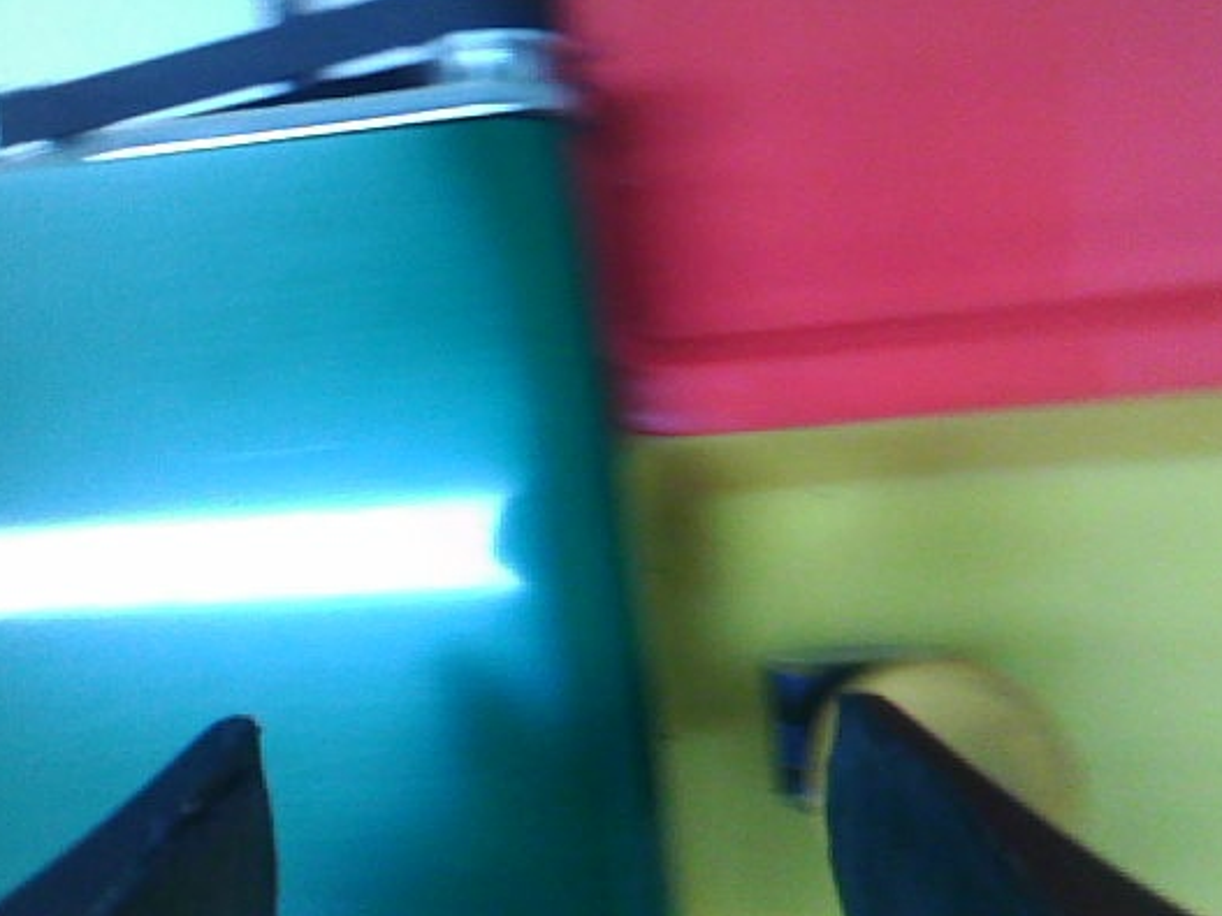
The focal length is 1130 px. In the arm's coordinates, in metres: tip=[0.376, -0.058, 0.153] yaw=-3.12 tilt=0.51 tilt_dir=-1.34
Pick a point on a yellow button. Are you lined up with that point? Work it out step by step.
Yellow button: at (977, 703)
Going straight down, the gripper lands at: (606, 739)
Error right in the picture ≈ 0.056 m
Error up in the picture ≈ 0.005 m
Picture right, in the arm's axes = (cos(yaw), sin(yaw)) = (cos(-3.12), sin(-3.12)) = (-1.000, -0.022)
Picture up, in the arm's axes = (-sin(yaw), cos(yaw)) = (0.022, -1.000)
Move = error right * picture right + error up * picture up = 0.056 * (-1.000, -0.022) + 0.005 * (0.022, -1.000) = (-0.056, -0.006) m
Target = tip + move = (0.376, -0.058) + (-0.056, -0.006) = (0.320, -0.064) m
Distance to move = sqrt((-0.056)^2 + (-0.006)^2) = 0.056 m
Lined up (within 0.02 m)? 0.056 >= 0.02, so no
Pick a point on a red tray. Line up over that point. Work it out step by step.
Red tray: at (919, 161)
Going straight down, the gripper lands at: (606, 739)
Error right in the picture ≈ 0.070 m
Error up in the picture ≈ 0.120 m
Picture right, in the arm's axes = (cos(yaw), sin(yaw)) = (cos(-3.12), sin(-3.12)) = (-1.000, -0.022)
Picture up, in the arm's axes = (-sin(yaw), cos(yaw)) = (0.022, -1.000)
Move = error right * picture right + error up * picture up = 0.070 * (-1.000, -0.022) + 0.120 * (0.022, -1.000) = (-0.067, -0.122) m
Target = tip + move = (0.376, -0.058) + (-0.067, -0.122) = (0.309, -0.180) m
Distance to move = sqrt((-0.067)^2 + (-0.122)^2) = 0.139 m
Already lined up (within 0.02 m)? 0.139 >= 0.02, so no
